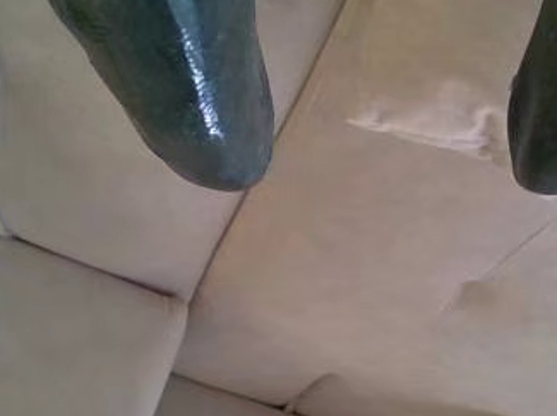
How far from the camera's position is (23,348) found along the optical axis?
0.993m

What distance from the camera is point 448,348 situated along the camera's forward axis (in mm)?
962

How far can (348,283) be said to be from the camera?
2.950 ft

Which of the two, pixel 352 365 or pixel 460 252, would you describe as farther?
pixel 352 365

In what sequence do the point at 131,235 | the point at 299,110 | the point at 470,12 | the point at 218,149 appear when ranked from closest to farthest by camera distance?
the point at 218,149 → the point at 470,12 → the point at 299,110 → the point at 131,235

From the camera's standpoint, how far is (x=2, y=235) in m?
1.018

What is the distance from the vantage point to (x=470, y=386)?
3.424 ft

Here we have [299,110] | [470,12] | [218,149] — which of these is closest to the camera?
[218,149]

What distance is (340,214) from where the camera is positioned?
80.6 centimetres

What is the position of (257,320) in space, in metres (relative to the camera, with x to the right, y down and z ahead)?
(-0.031, 0.175, 1.062)

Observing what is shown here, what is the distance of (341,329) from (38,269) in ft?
1.481

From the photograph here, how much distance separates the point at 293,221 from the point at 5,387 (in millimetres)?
484

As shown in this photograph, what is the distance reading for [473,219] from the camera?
2.488ft

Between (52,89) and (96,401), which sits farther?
(96,401)

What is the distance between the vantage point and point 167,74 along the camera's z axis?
0.222ft

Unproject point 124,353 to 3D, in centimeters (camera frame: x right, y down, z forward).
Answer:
(-22.6, 21.5, 101.9)

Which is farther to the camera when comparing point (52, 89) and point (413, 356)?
point (413, 356)

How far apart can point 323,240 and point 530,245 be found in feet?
0.811

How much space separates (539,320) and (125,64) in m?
0.881

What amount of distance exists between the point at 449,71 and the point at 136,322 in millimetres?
730

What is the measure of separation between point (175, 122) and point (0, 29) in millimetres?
694

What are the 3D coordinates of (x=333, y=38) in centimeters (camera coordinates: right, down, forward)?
(4.9, -15.1, 61.6)

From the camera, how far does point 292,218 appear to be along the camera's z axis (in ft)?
2.750
